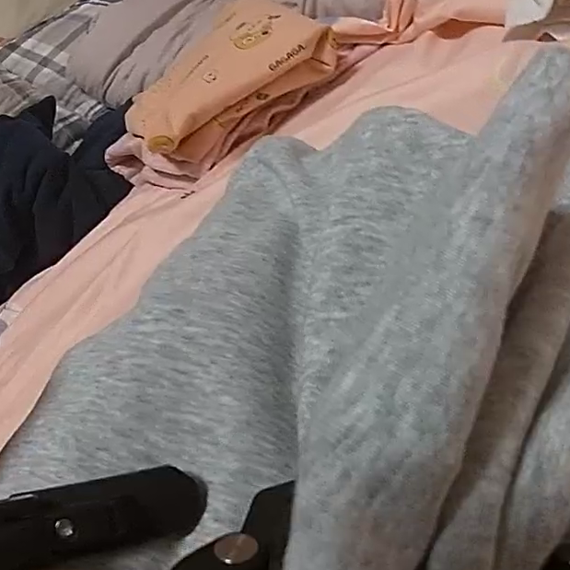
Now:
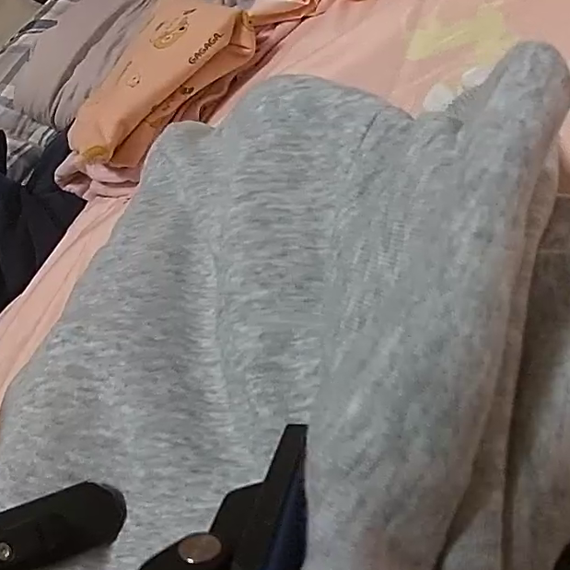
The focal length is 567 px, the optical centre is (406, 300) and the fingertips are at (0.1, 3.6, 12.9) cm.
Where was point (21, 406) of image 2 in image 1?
[96, 376]
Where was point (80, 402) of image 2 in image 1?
[171, 384]
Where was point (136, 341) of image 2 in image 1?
[245, 337]
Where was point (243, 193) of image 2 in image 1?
[340, 216]
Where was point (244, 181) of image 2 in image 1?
[342, 205]
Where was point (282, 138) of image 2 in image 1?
[384, 168]
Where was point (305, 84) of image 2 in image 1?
[413, 119]
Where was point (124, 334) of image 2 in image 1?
[232, 328]
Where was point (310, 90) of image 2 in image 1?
[418, 126]
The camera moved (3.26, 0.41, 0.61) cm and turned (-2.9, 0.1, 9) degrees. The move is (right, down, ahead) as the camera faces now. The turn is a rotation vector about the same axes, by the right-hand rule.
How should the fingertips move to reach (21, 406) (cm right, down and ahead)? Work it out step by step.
Match in image 1: (96, 376)
Lens distortion: too large to triangulate
Depth by eye ≈ 16.0 cm
Right of the camera ≈ -13.3 cm
Down from the camera ≈ 3.6 cm
From the fingertips = (right, down, depth) − fingertips = (-13.3, 3.6, 16.0) − (0.1, 3.6, 12.9) = (-13.4, 0.0, 3.1) cm
Between the fingers? no
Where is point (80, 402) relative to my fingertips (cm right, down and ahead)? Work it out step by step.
Match in image 1: (171, 384)
Lens distortion: too large to triangulate
Depth by eye ≈ 15.6 cm
Right of the camera ≈ -10.3 cm
Down from the camera ≈ 3.2 cm
From the fingertips = (right, down, depth) − fingertips = (-10.3, 3.2, 15.6) − (0.1, 3.6, 12.9) = (-10.4, -0.4, 2.7) cm
Between the fingers? no
